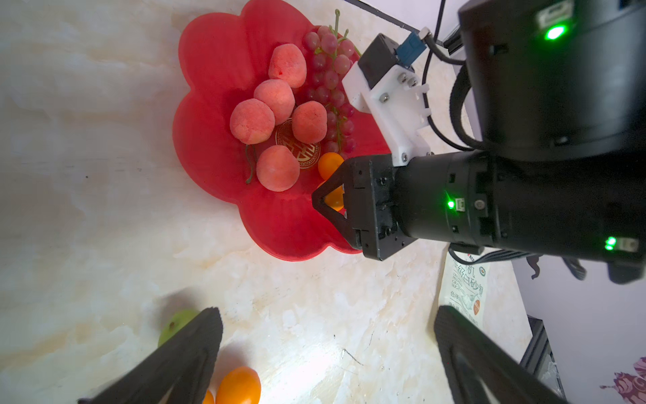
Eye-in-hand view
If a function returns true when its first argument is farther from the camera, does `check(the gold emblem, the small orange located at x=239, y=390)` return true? yes
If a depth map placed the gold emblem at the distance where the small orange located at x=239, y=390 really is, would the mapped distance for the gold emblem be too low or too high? too low
